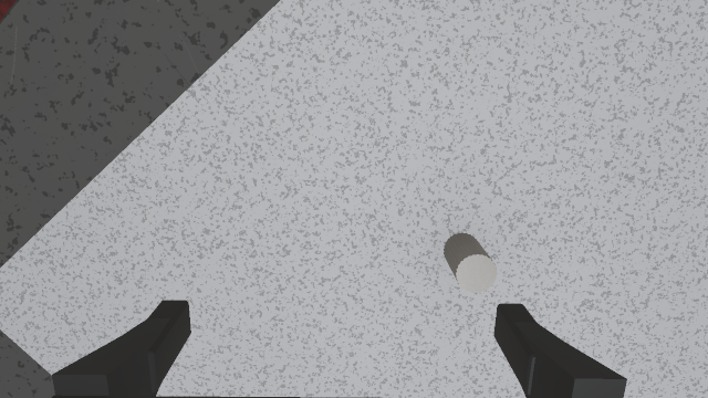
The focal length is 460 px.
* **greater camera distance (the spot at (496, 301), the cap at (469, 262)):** The spot at (496, 301)
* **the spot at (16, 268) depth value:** 21.6 centimeters
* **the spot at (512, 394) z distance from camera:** 22.8 centimeters
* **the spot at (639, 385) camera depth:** 22.6 centimeters
